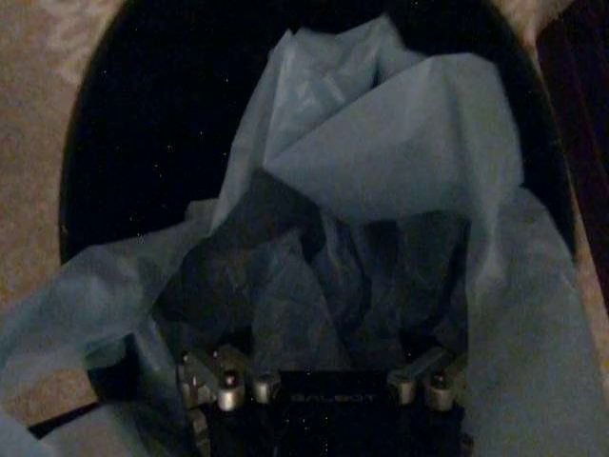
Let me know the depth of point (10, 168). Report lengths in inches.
16.1 in.
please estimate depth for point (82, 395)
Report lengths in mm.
377 mm.
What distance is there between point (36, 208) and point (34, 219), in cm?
1.2 cm.
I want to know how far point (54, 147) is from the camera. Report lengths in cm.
41.4 cm.
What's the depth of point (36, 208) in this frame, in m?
0.409 m.
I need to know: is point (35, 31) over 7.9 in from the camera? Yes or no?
Yes.
